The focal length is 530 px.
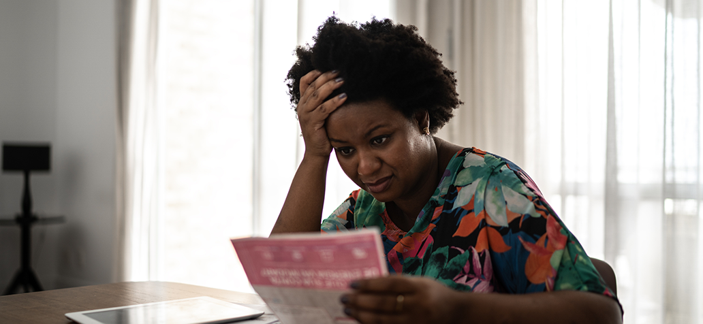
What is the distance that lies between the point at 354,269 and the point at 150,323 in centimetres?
46

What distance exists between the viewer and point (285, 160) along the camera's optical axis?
2.88 metres

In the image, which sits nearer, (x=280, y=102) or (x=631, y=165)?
(x=631, y=165)

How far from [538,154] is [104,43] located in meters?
3.36

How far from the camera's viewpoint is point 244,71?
3512mm

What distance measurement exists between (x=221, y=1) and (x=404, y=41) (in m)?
2.85

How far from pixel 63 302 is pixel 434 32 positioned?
1.86 meters

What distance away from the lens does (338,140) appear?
3.60 ft

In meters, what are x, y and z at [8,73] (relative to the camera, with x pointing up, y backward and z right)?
(0.70, -4.20, -2.72)

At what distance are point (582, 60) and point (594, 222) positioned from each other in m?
0.63

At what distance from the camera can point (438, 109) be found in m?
1.17

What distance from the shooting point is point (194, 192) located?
3.67 metres

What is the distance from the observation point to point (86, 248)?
416 cm

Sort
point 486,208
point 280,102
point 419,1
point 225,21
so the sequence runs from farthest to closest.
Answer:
point 225,21, point 280,102, point 419,1, point 486,208

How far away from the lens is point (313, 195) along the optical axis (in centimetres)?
125

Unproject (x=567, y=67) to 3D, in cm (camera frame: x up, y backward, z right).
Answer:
(37, -209, 85)

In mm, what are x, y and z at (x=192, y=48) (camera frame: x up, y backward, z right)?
(789, -3689, -1106)

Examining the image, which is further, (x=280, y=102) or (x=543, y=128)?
(x=280, y=102)

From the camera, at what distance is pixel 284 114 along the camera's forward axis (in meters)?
2.86

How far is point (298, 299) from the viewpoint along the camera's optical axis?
75cm

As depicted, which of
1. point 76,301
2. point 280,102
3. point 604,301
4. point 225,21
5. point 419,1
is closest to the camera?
point 604,301

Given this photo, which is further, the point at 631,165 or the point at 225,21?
the point at 225,21

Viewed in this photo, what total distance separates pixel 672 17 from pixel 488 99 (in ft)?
2.36
